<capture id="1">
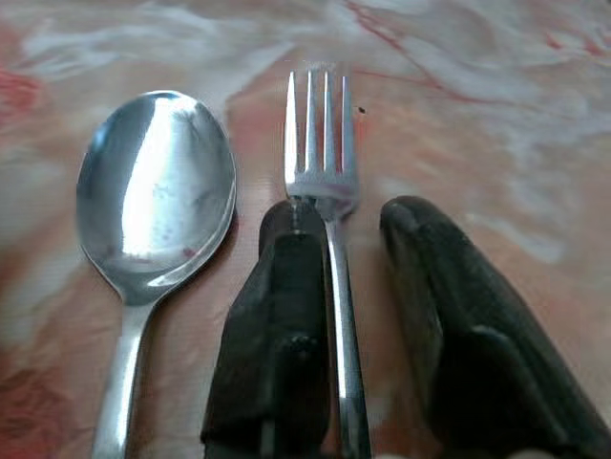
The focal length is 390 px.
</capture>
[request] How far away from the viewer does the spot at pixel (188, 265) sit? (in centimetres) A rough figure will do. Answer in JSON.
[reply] {"answer_cm": 10}
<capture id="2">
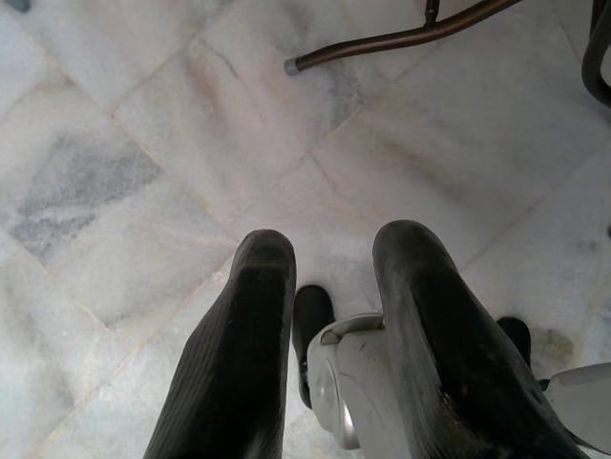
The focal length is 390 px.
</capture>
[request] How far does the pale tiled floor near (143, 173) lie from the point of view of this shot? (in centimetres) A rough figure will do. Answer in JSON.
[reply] {"answer_cm": 65}
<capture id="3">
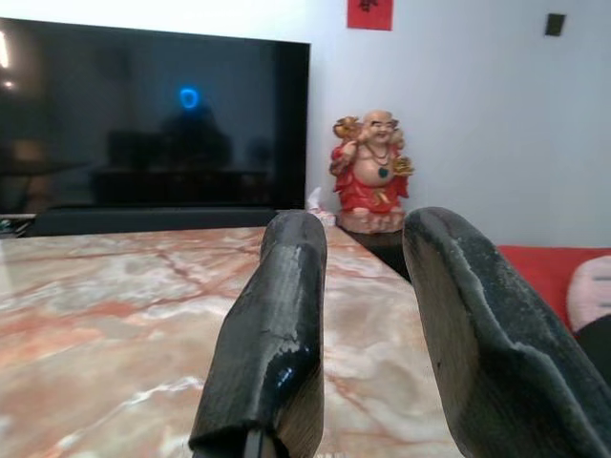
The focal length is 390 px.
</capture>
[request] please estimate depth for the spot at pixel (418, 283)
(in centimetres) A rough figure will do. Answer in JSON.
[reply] {"answer_cm": 9}
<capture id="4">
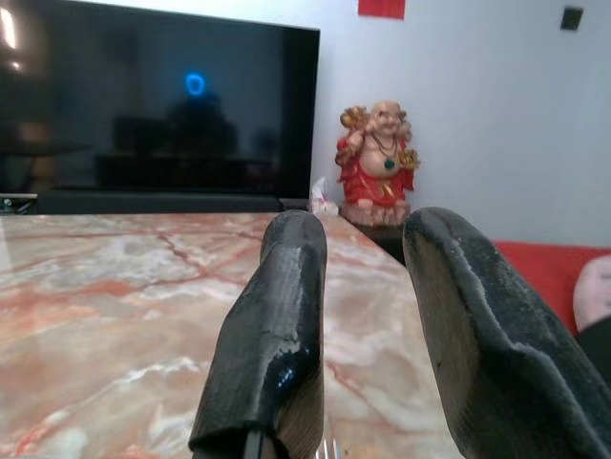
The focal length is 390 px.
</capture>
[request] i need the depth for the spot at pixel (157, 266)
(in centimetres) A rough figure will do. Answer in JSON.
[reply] {"answer_cm": 55}
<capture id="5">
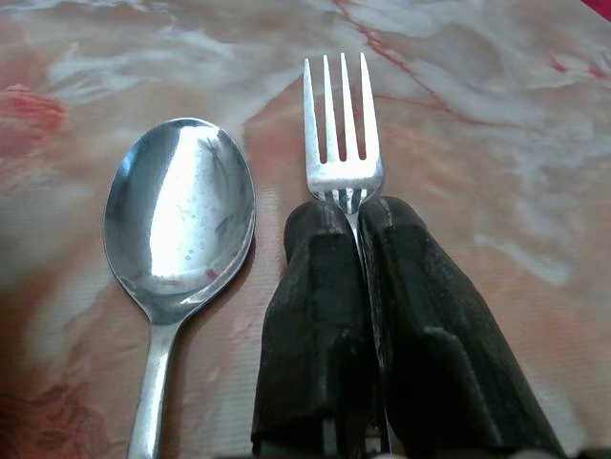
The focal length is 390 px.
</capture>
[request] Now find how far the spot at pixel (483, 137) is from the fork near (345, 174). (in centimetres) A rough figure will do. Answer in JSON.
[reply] {"answer_cm": 7}
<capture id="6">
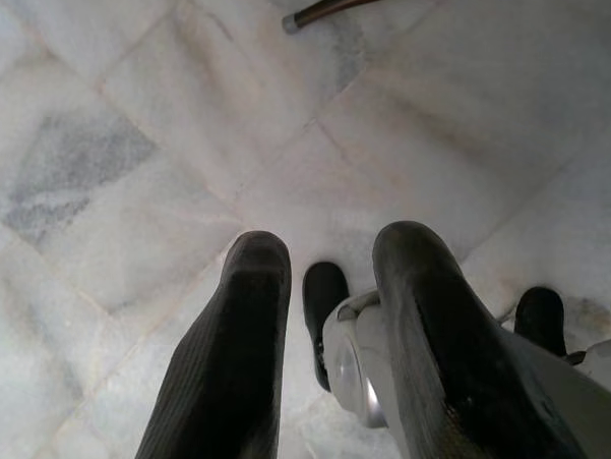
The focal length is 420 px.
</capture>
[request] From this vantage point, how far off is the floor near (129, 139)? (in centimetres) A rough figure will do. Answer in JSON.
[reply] {"answer_cm": 64}
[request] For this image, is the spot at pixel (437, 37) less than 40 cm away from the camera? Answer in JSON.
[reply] {"answer": false}
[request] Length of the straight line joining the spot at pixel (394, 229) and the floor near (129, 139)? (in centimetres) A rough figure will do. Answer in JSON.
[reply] {"answer_cm": 62}
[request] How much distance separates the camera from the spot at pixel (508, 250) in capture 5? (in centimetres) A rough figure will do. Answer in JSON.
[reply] {"answer_cm": 12}
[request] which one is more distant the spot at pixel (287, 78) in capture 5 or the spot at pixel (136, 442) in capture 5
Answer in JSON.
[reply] {"answer": "spot at pixel (287, 78) in capture 5"}
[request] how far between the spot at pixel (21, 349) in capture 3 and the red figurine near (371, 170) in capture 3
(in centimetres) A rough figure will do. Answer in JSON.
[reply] {"answer_cm": 129}
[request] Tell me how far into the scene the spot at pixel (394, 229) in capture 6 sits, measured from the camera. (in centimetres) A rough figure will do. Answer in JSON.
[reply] {"answer_cm": 12}
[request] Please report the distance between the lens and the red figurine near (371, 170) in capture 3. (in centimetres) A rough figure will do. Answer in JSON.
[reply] {"answer_cm": 151}
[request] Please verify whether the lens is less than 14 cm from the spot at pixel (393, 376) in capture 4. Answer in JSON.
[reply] {"answer": false}
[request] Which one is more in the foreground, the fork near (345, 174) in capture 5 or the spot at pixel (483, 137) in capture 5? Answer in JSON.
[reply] {"answer": "fork near (345, 174) in capture 5"}
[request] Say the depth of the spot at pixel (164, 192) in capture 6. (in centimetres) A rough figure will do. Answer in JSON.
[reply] {"answer_cm": 64}
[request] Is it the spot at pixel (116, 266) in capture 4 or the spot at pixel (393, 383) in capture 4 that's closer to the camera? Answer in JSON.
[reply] {"answer": "spot at pixel (393, 383) in capture 4"}
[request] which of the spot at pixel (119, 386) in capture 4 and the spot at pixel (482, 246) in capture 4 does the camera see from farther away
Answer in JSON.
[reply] {"answer": "spot at pixel (119, 386) in capture 4"}
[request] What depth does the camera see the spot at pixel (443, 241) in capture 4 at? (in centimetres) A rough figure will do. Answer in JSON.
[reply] {"answer_cm": 8}
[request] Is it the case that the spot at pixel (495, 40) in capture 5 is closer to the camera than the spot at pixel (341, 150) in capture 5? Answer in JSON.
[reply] {"answer": false}
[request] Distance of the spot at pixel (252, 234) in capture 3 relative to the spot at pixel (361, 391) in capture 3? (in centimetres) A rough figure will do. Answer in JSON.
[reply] {"answer_cm": 55}
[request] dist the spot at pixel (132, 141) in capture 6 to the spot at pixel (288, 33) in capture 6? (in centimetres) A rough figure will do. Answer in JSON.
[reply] {"answer_cm": 30}
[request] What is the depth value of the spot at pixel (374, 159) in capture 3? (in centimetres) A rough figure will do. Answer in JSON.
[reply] {"answer_cm": 152}
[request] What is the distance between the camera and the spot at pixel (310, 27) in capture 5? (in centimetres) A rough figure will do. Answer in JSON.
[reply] {"answer_cm": 21}
